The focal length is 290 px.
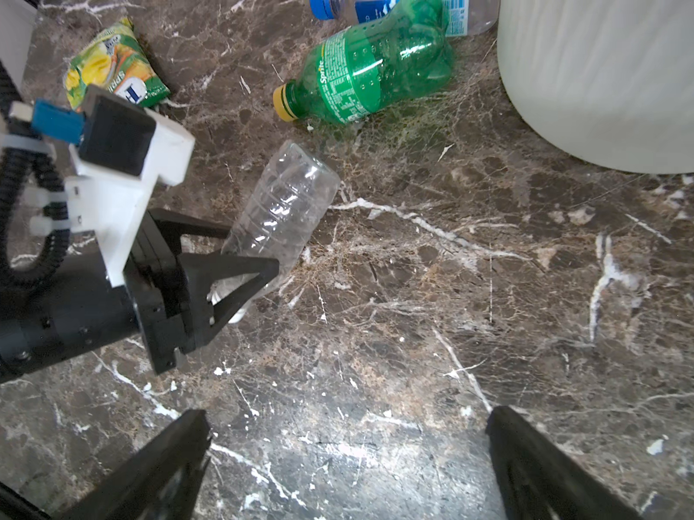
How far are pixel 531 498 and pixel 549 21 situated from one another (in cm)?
19.5

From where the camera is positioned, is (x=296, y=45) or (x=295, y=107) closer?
(x=295, y=107)

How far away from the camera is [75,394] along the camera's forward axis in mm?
370

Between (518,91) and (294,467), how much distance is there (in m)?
0.346

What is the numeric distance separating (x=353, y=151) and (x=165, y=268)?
0.184 meters

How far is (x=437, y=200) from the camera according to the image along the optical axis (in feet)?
0.811

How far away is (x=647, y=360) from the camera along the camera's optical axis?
0.192 meters

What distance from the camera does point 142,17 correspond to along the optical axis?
1.325 ft

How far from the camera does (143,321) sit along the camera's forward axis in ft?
0.536

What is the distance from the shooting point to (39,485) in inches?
14.83

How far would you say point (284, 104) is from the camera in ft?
0.902

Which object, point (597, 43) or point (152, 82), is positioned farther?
point (152, 82)

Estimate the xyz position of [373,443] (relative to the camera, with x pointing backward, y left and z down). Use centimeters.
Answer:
(-24.5, -2.2, 14.4)

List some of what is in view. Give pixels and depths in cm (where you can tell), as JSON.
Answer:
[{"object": "yellow cap", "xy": [283, 102], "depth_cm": 27.5}, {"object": "crushed clear ribbed plastic bottle", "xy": [288, 203]}]

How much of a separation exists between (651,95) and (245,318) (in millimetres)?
324

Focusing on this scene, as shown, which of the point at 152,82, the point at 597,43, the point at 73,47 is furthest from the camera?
the point at 73,47

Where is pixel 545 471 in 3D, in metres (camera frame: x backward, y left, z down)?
(-0.068, -0.046, 0.047)

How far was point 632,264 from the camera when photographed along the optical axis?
0.200 meters
